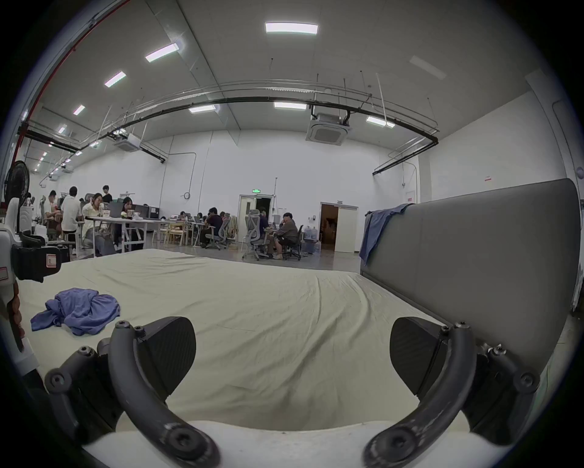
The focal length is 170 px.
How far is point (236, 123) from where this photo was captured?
21.141ft

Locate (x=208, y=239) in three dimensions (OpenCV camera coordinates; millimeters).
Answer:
(-2504, 148, 4816)

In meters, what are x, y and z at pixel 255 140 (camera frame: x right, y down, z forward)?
(-1.698, -4.353, 7.184)

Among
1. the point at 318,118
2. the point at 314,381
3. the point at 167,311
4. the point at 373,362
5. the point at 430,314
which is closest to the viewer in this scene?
the point at 314,381

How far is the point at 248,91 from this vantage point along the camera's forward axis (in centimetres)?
435.4

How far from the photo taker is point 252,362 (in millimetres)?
324

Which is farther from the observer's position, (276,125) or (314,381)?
(276,125)

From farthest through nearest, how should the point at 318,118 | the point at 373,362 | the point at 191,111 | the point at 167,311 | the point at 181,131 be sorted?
the point at 181,131 > the point at 191,111 > the point at 318,118 > the point at 167,311 > the point at 373,362

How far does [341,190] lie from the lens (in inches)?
287.92

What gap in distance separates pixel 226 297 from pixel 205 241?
470.6 centimetres

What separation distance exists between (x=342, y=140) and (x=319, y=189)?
3.296 metres

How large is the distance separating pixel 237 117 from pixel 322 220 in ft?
19.439

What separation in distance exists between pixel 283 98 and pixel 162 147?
8.010m

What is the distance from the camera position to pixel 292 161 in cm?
725.0

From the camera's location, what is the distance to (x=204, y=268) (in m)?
1.050

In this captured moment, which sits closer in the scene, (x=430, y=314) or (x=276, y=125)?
(x=430, y=314)

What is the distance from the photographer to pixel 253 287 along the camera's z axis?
84.3 centimetres

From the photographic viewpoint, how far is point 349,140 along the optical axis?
7.227 meters

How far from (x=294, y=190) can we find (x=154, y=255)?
6.620 m

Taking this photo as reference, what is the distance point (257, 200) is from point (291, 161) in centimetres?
230.4

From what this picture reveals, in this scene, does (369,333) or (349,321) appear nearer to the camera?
(369,333)

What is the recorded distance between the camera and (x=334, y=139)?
4.117 metres

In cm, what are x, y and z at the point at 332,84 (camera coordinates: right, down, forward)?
(119.3, -437.2, 373.2)
